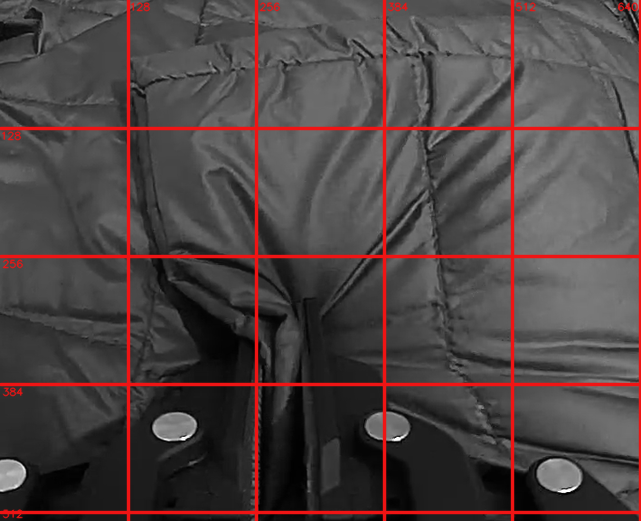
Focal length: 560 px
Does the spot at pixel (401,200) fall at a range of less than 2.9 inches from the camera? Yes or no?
No
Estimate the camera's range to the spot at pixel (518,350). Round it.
5 inches
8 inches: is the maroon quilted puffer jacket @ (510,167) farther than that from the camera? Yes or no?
No
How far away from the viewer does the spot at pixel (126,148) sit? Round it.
5 inches
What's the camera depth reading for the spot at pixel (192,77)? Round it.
5 inches
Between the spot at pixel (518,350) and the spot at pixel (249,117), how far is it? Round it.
3 inches
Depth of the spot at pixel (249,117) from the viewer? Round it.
5 inches
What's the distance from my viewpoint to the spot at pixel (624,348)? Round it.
5 inches
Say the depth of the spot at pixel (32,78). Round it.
5 inches
